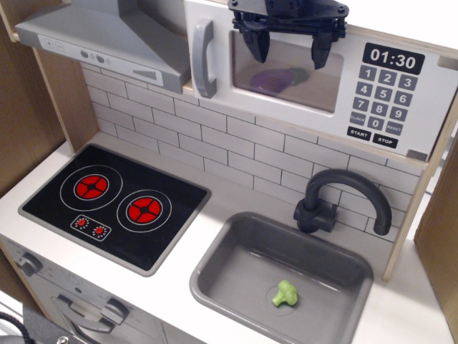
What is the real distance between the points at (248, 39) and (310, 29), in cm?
5.7
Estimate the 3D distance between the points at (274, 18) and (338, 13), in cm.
5.3
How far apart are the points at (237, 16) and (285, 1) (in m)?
0.059
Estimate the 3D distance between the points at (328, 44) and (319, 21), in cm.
2.2
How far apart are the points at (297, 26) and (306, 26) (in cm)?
0.8
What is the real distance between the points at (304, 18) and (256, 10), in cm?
4.3
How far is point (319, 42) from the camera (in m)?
0.376
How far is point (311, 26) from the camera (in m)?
0.377
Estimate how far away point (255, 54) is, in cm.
41.9
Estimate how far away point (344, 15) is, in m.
0.353
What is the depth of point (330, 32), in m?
0.367
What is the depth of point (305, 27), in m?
0.378
